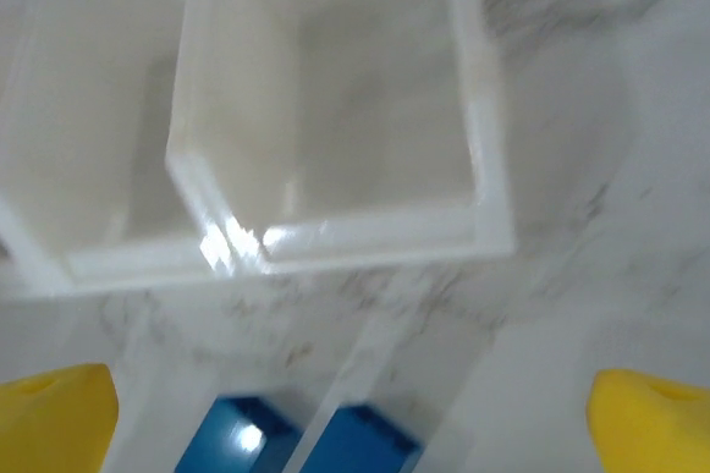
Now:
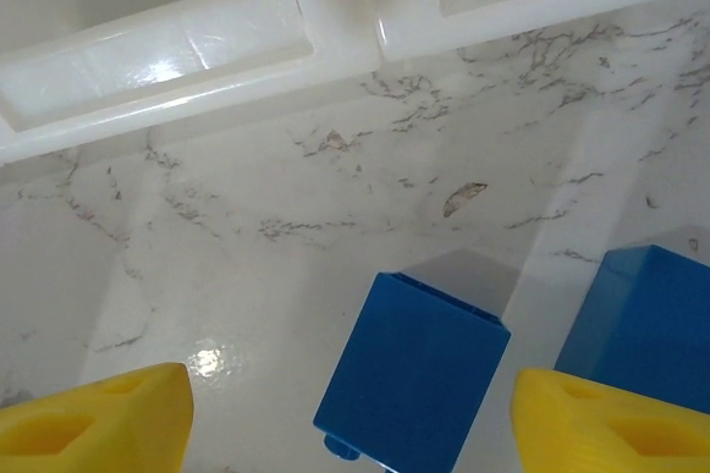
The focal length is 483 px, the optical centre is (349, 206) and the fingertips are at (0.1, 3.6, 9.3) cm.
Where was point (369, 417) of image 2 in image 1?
out of view
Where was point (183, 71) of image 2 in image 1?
[160, 265]
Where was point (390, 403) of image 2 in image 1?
[209, 468]
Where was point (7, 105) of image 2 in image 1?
[72, 273]
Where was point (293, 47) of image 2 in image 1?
[204, 265]
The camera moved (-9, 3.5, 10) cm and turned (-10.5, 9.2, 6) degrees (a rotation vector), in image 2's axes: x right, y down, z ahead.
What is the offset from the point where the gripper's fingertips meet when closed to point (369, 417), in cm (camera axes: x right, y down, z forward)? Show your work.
Match in image 1: out of view, so can't triangulate
Depth by eye ~ 10.5 cm
Right of the camera = (x - centre x) * depth / focal length = (369 - 349) * 10.5 / 483 = 0.4 cm
Down from the camera = (y - centre y) * depth / focal length = (417 - 206) * 10.5 / 483 = 4.6 cm
From the fingertips = (right, down, depth) - fingertips = (0.4, 4.6, 10.5) - (0.1, 3.6, 9.3) = (0.3, 1.0, 1.2) cm
Between the fingers? maybe
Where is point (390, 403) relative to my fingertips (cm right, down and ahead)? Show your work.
Match in image 1: (209, 468)
Lens distortion: small
With the camera's turn undone = (209, 468) rotated by (10.5, -9.2, -6) degrees = (159, 390)
Disparity in x = 159 - 390 = -231 px
Pixels from centre = 159 - 349 = -190 px
Depth = (focal length * move right - pixels from centre * move ahead) / disparity = (483 * (-9) - (-190) * 10) / (-231) = (-4347 - (-1900)) / (-231) = -2447 / (-231) = 10.6 cm
Right of the camera = (x - centre x) * depth / focal length = (390 - 349) * 10.6 / 483 = 0.9 cm
Down from the camera = (y - centre y) * depth / focal length = (403 - 206) * 10.6 / 483 = 4.3 cm
From the fingertips = (right, down, depth) - fingertips = (0.9, 4.3, 10.6) - (0.1, 3.6, 9.3) = (0.8, 0.7, 1.3) cm
Between the fingers? maybe
